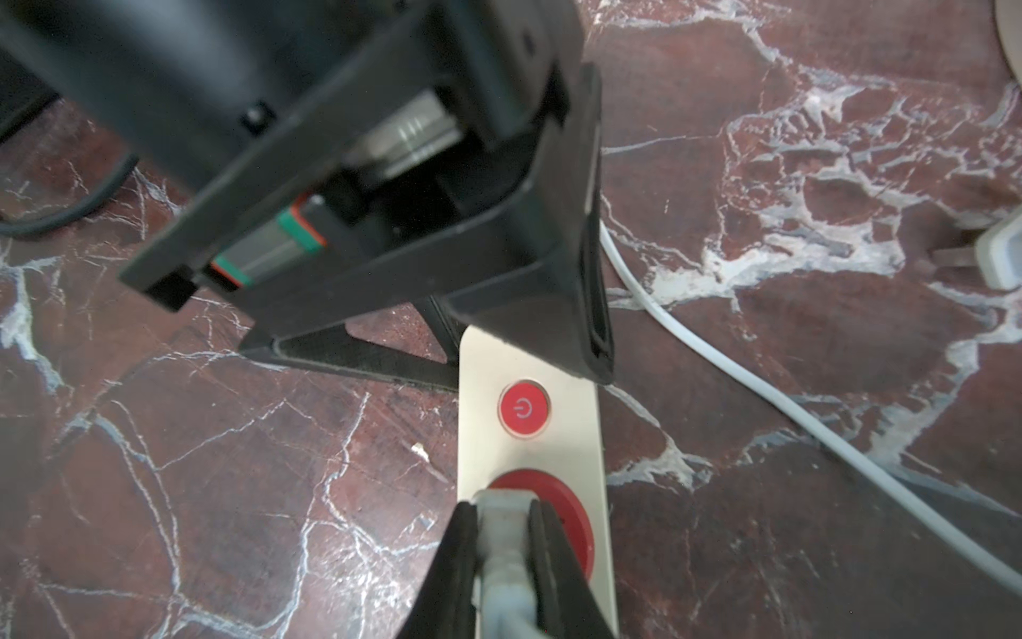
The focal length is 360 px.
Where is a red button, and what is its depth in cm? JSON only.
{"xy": [523, 402], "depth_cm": 11.4}
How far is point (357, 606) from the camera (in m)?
0.14
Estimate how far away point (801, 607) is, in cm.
11.7
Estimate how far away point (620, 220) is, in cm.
16.1
